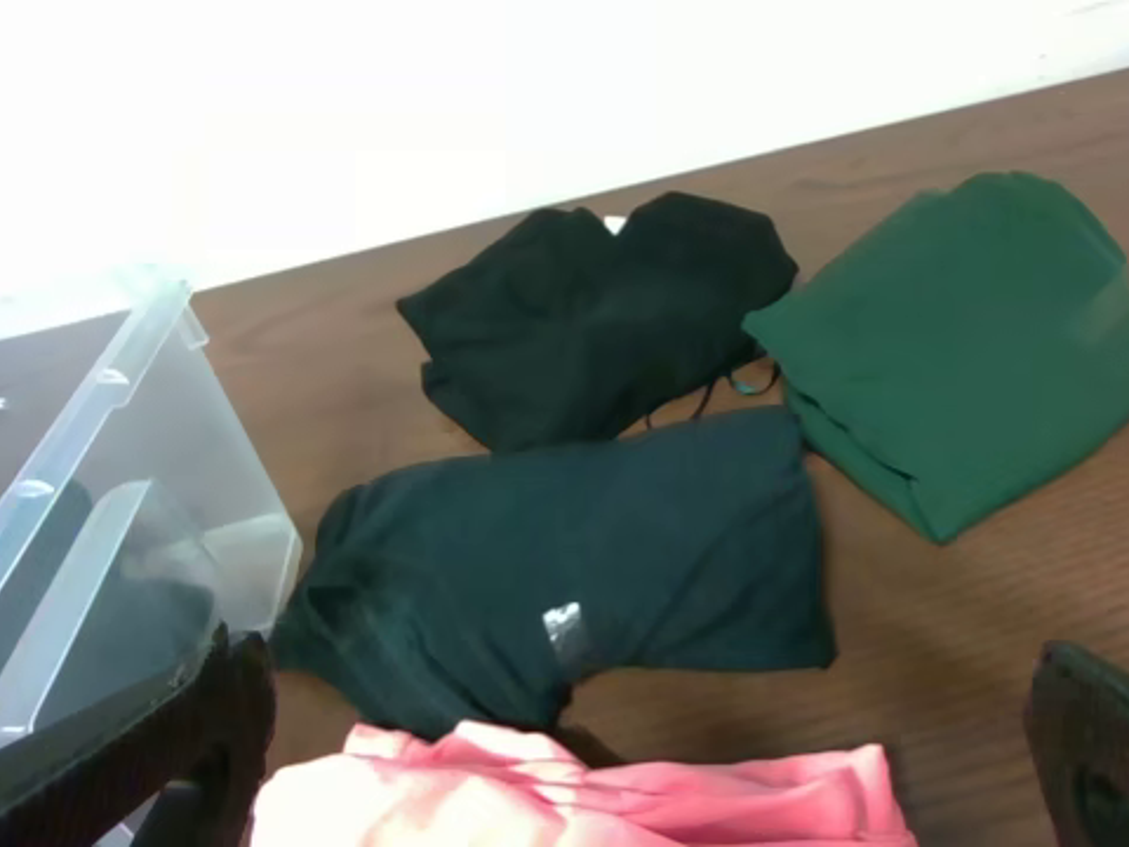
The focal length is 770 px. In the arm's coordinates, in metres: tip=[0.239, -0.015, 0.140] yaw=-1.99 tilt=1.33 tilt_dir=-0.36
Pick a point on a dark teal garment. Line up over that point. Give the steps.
Dark teal garment: at (575, 577)
Spot straight below the gripper: below the image
Error right in the image ≈ -0.053 m
Error up in the image ≈ 0.119 m
Image right, in the arm's axes = (cos(yaw), sin(yaw)) = (cos(-1.99), sin(-1.99)) = (-0.407, -0.913)
Image up, in the arm's axes = (-sin(yaw), cos(yaw)) = (0.913, -0.407)
Move = error right · image right + error up · image up = -0.053 · (-0.407, -0.913) + 0.119 · (0.913, -0.407) = (0.130, 0.000) m
New position = tip + move = (0.239, -0.015) + (0.130, 0.000) = (0.369, -0.015) m
Distance to move = √(0.130² + 0.000²) = 0.130 m
Already lined up (within 0.02 m)? 0.130 ≥ 0.02, so no
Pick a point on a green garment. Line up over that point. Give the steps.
Green garment: at (974, 342)
Spot straight below the gripper: below the image
Error right in the image ≈ 0.107 m
Error up in the image ≈ 0.207 m
Image right, in the arm's axes = (cos(yaw), sin(yaw)) = (cos(-1.99), sin(-1.99)) = (-0.407, -0.913)
Image up, in the arm's axes = (-sin(yaw), cos(yaw)) = (0.913, -0.407)
Move = error right · image right + error up · image up = 0.107 · (-0.407, -0.913) + 0.207 · (0.913, -0.407) = (0.145, -0.182) m
New position = tip + move = (0.239, -0.015) + (0.145, -0.182) = (0.384, -0.197) m
Distance to move = √(0.145² + (-0.182)²) = 0.233 m
Already lined up (within 0.02 m)? 0.233 ≥ 0.02, so no
